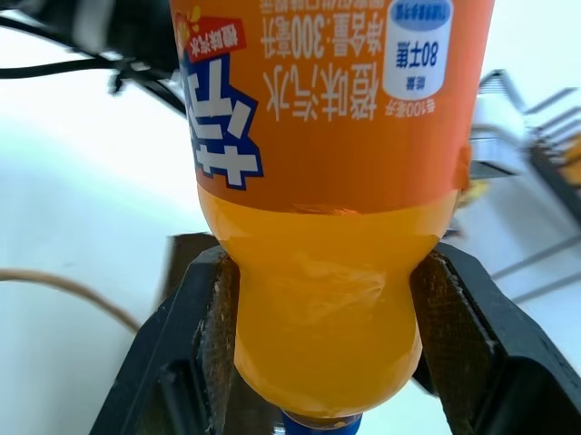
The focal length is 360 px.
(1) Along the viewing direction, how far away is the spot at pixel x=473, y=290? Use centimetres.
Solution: Roughly 7 centimetres.
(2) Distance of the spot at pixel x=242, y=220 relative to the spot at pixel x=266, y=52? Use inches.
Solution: The distance is about 1 inch.
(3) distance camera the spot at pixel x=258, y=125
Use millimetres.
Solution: Depth: 59 millimetres.
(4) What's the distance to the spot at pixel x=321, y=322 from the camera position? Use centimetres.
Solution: Approximately 8 centimetres.
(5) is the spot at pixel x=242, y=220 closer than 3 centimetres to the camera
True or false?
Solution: False.
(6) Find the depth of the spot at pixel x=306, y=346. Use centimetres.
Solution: I'd say 9 centimetres.
